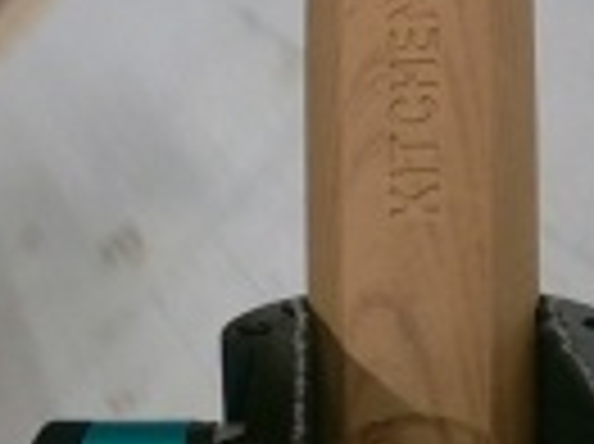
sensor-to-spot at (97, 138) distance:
34.6 centimetres
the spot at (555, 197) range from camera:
20.9 centimetres
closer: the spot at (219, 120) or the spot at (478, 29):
The spot at (478, 29)
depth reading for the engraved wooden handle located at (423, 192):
9.6 centimetres
